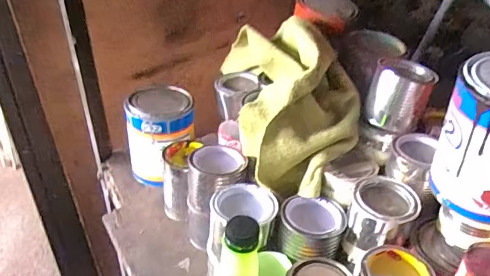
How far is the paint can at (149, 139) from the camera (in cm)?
70.8
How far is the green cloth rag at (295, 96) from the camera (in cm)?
60.2
